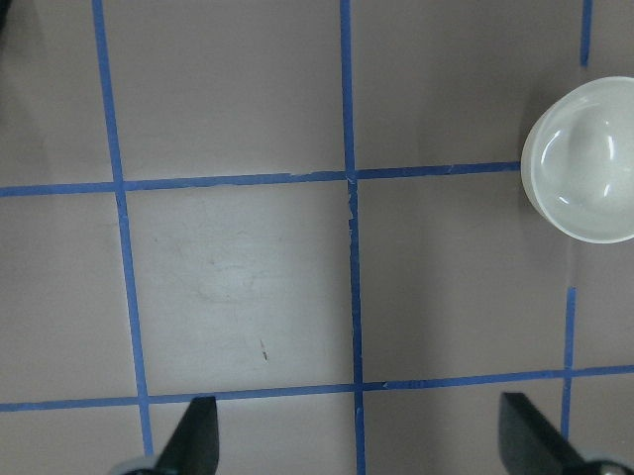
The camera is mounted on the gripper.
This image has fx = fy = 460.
Question: Give me the range from the camera to point 205,63. (Unit: cm) Just the number.
Answer: 45.4

Question: depth from camera for point 98,240
(Unit: cm) Just the number.
Answer: 48.1

Question: Point 192,86: more than 20cm from the lens or not?
Answer: yes

Question: Next, the distance between point 319,132 and point 369,293. (Unit: cm) Just the number.
Answer: 18.0

Question: Measure how far point 98,240 and point 68,121 are from each other. (Unit: cm) Just the number.
Answer: 12.4

Question: Depth reading at point 215,343, in cm? Just the number.
Answer: 50.5

Question: What distance is point 68,121 from the camera at, in cm? Just the number.
Answer: 45.9

Question: Tell me if point 369,293 is beyond 110cm from the camera.
Answer: no

